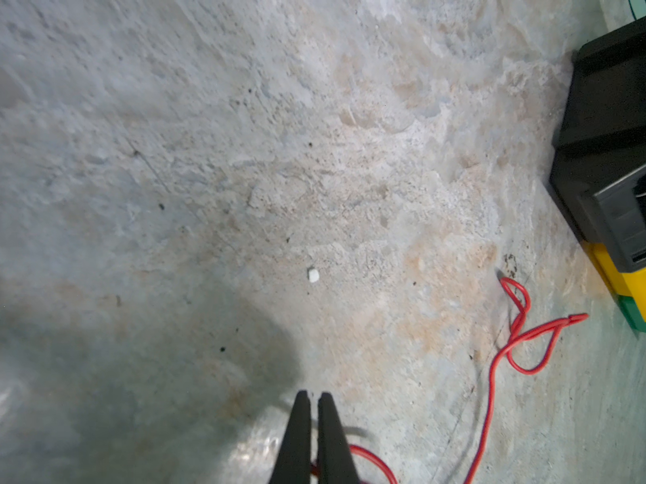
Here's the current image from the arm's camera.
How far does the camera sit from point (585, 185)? Point (585, 185) appears at a camera distance of 209 millimetres.
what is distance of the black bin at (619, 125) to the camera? The black bin at (619, 125) appears at a camera distance of 209 millimetres.
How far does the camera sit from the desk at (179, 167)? The camera's distance to the desk at (179, 167) comes out to 83 millimetres.
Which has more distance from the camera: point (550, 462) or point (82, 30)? Out of point (82, 30) and point (550, 462), the one further from the camera is point (550, 462).
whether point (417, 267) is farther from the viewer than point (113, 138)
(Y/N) Y.
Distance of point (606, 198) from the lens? The camera is separated from point (606, 198) by 201 millimetres.
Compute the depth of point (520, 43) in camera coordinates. In this image, the depth of point (520, 43) is roughly 211 millimetres.
